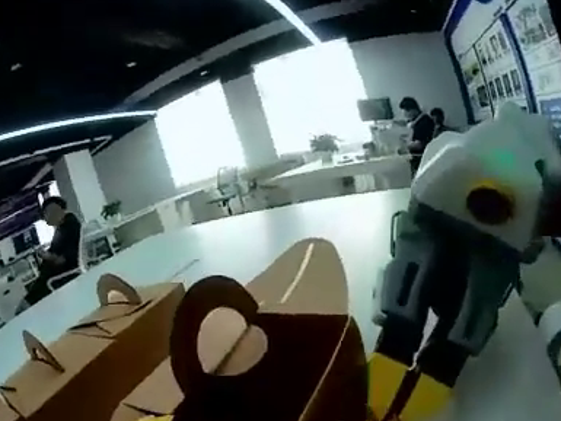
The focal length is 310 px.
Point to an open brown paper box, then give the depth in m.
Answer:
[252,375], 0.127 m

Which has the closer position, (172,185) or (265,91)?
(265,91)

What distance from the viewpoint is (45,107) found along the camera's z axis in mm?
2912

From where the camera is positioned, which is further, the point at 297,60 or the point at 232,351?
the point at 297,60

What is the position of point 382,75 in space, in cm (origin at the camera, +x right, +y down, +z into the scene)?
(143.2, -196.7, 388.6)

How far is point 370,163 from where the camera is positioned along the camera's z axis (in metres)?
2.32

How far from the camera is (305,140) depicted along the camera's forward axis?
445.2 cm

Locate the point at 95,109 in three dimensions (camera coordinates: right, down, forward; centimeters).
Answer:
(-266.3, -168.8, 387.7)

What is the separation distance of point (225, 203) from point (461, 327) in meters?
4.51

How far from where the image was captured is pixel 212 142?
4832 millimetres

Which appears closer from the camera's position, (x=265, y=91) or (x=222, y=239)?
(x=222, y=239)

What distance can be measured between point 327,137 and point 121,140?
12.817ft

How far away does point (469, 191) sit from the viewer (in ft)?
0.42

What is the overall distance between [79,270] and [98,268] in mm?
1299

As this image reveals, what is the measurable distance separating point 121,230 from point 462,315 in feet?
13.80

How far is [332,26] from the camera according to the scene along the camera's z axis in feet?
12.26

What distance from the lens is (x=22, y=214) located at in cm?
226.7

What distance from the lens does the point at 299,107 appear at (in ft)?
14.29
